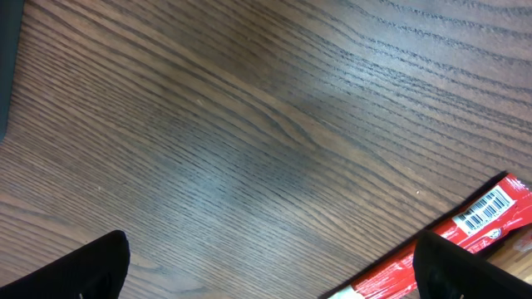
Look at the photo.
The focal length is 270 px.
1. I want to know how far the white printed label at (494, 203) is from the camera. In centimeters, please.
About 16.3 cm from the camera.
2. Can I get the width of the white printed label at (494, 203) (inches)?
Somewhere near 0.6 in.
